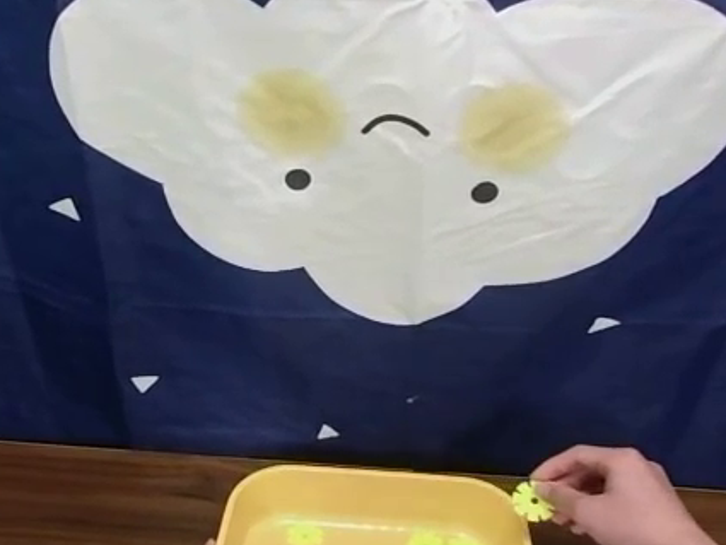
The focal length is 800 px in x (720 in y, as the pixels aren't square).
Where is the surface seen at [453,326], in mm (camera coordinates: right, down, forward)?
(73, 48, 655)

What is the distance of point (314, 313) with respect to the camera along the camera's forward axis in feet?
2.16

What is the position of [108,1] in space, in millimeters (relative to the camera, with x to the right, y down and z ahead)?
(-161, -190, 503)

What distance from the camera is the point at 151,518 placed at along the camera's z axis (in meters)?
0.71

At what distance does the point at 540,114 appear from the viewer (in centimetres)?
53.1

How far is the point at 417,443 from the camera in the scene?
76.5cm

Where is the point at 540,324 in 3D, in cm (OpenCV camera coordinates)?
(14.4, 4.7, 66.0)

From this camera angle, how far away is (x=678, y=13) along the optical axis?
48.6 cm

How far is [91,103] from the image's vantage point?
21.52 inches

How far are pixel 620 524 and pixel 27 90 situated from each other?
20.53 inches

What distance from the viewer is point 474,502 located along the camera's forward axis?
2.470 feet

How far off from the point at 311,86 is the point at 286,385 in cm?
31.2

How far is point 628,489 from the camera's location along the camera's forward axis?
0.56 metres

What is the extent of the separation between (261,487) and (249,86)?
381 mm

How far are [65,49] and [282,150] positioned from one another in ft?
0.53

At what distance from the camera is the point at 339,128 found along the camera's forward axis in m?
0.55
